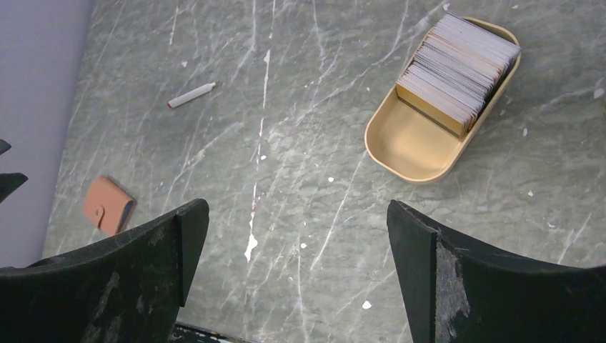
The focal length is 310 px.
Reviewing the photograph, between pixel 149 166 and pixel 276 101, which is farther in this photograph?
pixel 149 166

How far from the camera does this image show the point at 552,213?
0.314 meters

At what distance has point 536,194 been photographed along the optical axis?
1.056 feet

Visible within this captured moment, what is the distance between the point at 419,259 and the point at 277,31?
1.551 feet

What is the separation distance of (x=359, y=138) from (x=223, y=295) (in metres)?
0.296

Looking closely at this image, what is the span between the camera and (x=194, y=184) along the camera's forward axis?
0.507 meters

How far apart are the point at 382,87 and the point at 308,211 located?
192 mm

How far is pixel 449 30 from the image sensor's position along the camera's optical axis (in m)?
0.329

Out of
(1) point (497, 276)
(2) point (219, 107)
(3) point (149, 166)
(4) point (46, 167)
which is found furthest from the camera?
(4) point (46, 167)

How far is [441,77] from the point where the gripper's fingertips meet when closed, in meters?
0.254

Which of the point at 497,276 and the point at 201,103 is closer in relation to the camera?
the point at 497,276

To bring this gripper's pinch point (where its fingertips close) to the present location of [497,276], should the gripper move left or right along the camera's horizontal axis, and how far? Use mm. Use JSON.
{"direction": "right", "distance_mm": 44}

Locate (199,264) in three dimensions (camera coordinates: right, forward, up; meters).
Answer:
(-0.167, 0.473, -0.145)

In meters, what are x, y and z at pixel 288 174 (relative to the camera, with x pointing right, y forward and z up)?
(-0.029, 0.441, -0.007)

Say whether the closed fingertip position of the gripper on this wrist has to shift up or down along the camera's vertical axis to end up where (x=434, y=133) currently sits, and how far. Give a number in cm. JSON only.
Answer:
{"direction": "up", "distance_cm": 6.1}

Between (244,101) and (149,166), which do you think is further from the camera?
(149,166)

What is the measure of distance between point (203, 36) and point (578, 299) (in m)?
0.623

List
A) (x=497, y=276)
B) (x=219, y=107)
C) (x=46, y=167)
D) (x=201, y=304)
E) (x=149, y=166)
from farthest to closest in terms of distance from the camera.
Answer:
1. (x=46, y=167)
2. (x=149, y=166)
3. (x=219, y=107)
4. (x=201, y=304)
5. (x=497, y=276)

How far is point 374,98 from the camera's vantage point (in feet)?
1.349

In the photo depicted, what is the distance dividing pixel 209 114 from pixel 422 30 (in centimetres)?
34.8

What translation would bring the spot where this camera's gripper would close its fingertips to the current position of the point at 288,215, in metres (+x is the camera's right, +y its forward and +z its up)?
(-0.022, 0.281, -0.044)

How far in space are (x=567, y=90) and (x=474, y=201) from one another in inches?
5.98

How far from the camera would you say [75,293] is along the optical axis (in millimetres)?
66

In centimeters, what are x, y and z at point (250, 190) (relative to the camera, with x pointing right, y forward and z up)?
(-8.6, 46.2, -3.0)

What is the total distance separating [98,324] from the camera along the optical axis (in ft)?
0.240

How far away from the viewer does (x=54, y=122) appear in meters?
0.672

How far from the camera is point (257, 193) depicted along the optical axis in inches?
17.94
